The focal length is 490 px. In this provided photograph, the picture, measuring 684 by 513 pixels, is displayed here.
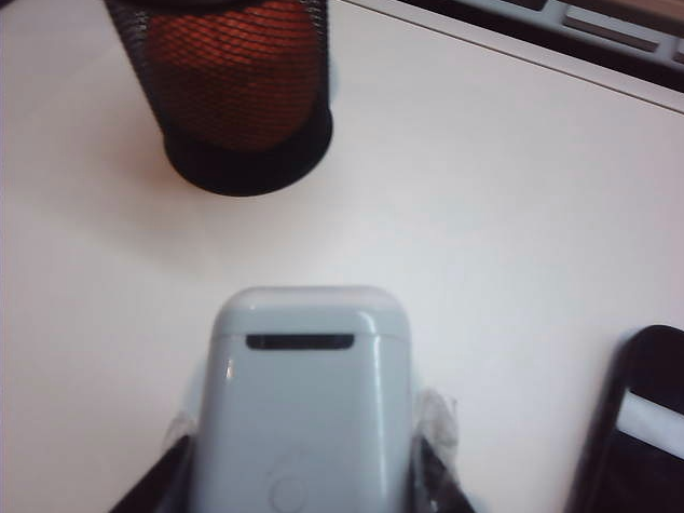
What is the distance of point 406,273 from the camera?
0.678ft

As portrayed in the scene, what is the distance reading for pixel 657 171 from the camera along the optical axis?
0.764ft

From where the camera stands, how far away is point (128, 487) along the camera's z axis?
168mm

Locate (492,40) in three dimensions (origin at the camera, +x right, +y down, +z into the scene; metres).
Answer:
(0.086, -0.124, 0.280)

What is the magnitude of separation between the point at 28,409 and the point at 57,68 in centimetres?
18.6

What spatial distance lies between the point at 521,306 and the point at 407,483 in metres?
0.130

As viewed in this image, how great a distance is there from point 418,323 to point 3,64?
0.265m

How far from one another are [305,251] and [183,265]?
5.2cm

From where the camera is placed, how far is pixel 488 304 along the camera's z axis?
0.200m

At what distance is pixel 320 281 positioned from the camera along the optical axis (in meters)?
0.205

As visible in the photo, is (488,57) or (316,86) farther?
(488,57)

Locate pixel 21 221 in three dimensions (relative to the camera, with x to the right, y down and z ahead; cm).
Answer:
(-14.2, -1.5, 22.1)

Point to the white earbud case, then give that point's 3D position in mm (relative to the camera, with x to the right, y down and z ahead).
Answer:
(312,407), at (-5, 27, 89)

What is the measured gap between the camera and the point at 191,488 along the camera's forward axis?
0.088 m

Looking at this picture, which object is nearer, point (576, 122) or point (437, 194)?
point (437, 194)

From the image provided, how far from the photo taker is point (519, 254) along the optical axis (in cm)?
21.1

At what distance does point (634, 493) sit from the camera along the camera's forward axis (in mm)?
155

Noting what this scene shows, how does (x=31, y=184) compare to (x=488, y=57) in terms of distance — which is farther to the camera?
(x=488, y=57)
